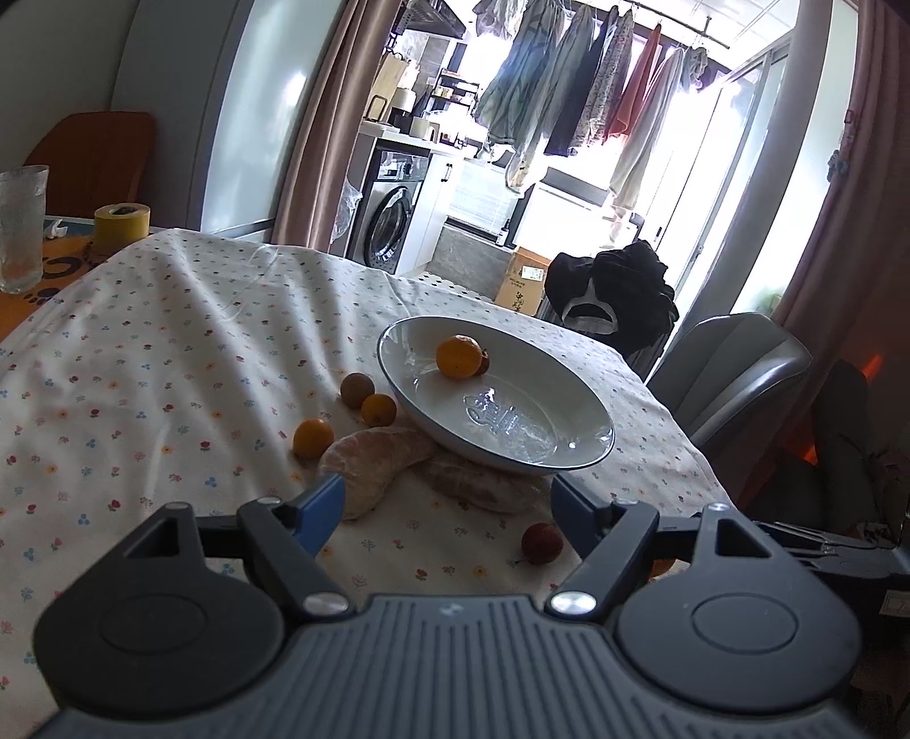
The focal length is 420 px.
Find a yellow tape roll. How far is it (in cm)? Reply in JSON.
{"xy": [121, 224], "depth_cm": 36.7}
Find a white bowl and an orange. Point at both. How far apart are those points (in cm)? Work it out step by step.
White bowl: pixel (529, 416), depth ≈ 37.2 cm
Orange: pixel (459, 355), depth ≈ 36.1 cm
Offset across the image ≈ 8.2 cm
Depth offset = 37.2 - 36.1 = 1.1 cm
Total distance = √(offset across the image² + depth offset²) = √(8.2² + 1.1²) = 8.3 cm
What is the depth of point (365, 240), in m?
1.77
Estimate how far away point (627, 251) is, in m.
1.27
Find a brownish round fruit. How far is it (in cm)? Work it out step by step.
Pixel: (358, 386)
Opposite edges: (344, 402), (367, 376)
Apparent size = √((367 - 344)² + (402 - 376)²) = 35 px
Physical size ≈ 2.6 cm
Depth = focal length × physical size / apparent size = 420 × 2.6 / 35 = 31.2 cm
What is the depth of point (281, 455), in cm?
24.2
